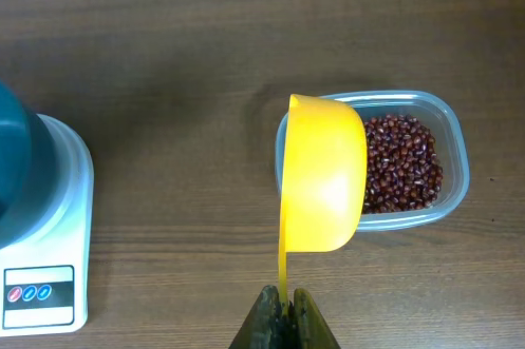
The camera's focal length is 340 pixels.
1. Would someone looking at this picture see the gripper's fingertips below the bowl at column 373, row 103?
yes
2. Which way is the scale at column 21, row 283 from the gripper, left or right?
left
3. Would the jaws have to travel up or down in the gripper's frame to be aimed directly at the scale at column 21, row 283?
down
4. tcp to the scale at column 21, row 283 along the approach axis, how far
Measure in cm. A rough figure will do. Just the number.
18
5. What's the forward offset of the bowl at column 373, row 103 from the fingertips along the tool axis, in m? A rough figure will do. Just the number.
0.24
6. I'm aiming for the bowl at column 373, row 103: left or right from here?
right
